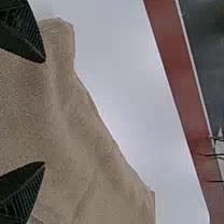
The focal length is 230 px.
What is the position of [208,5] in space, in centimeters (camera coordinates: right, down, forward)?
(168.2, -185.3, 390.8)

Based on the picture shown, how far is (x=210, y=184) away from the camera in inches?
135.16

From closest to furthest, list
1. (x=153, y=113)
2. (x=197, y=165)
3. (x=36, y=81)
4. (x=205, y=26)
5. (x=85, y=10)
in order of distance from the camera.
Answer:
(x=36, y=81) < (x=85, y=10) < (x=153, y=113) < (x=197, y=165) < (x=205, y=26)

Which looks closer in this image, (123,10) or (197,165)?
(123,10)

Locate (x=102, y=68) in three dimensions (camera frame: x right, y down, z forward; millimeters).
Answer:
(-15, -75, 403)

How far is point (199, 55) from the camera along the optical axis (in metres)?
3.382

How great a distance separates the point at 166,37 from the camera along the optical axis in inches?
98.48

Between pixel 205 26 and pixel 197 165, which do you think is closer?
pixel 197 165

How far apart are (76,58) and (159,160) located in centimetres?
31.3

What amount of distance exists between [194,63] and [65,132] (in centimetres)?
318.8

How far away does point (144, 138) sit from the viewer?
0.495m

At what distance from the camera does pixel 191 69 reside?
3.078 m

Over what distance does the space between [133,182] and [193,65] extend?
9.960 feet

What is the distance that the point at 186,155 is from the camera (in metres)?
0.655

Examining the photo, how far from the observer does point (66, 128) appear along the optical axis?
299 mm

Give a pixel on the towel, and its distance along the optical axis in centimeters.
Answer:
[67,124], 30.4 centimeters

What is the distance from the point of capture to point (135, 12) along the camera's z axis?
482mm

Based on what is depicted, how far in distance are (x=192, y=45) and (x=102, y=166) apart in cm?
318.2
